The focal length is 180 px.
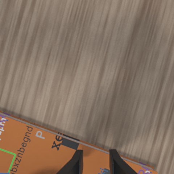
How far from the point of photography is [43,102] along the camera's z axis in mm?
171

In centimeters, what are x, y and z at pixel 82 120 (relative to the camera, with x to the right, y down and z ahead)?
(-0.5, 3.3, 17.1)

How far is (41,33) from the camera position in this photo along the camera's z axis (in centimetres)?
16.9

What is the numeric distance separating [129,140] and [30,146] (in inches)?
3.65

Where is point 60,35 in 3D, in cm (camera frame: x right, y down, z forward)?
(-2.5, -4.9, 16.9)

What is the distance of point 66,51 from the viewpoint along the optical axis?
169 millimetres

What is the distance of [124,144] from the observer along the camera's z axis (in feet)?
0.561

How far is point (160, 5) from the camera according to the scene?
0.549 feet

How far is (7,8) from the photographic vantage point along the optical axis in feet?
0.555

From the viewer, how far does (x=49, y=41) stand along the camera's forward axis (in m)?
0.169

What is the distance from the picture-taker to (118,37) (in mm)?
169

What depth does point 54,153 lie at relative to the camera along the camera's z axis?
161mm

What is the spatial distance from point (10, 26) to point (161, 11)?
146 mm

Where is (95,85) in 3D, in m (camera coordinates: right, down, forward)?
(0.009, -0.001, 0.170)
